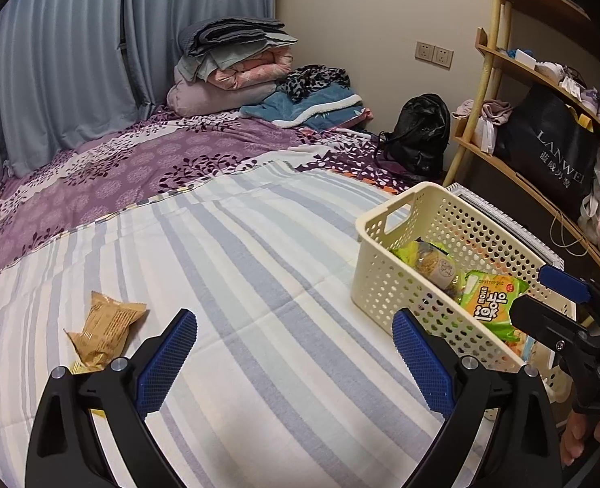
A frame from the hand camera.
Estimate how far from the lens the surface at (101,287) is. Give it in centimeters.
Roughly 27.1 centimetres.
Tell me how far into the scene the surface at (116,158) sits, measured from the camera. Give it in centimeters.
Roughly 73.2 centimetres.
camera-to-surface at (244,45) minus camera-to-surface at (418,379), in centimeters?
Roughly 81.4 centimetres.
Checking: how far is the surface at (272,253) from my camera right now, in centimeters?
Roughly 34.1 centimetres.
Depth estimate for the surface at (457,231), please. Give it in centimeters.
Roughly 30.9 centimetres.
Now find how far the surface at (418,379) is from the surface at (484,285). Give it in centimeters.
Roughly 16.4 centimetres.
